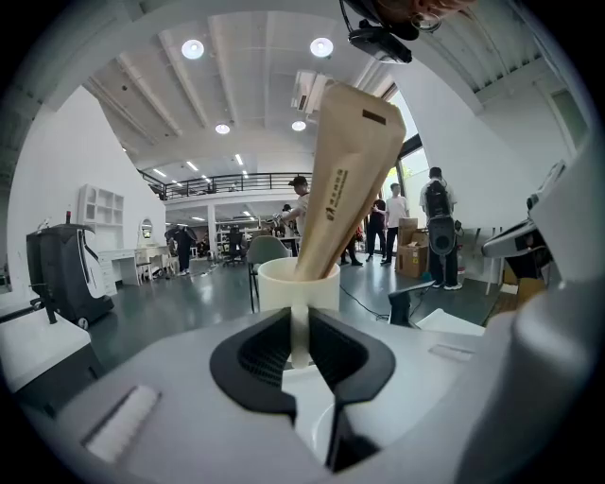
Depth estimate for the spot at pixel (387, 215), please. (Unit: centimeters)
271.1 centimeters
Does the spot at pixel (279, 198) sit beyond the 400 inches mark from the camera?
No
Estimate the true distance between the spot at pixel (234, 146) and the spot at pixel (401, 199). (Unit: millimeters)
7183 millimeters
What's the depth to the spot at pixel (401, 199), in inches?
99.1 inches
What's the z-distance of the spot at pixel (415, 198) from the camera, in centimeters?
270.5 centimeters
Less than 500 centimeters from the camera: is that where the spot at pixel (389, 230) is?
Yes
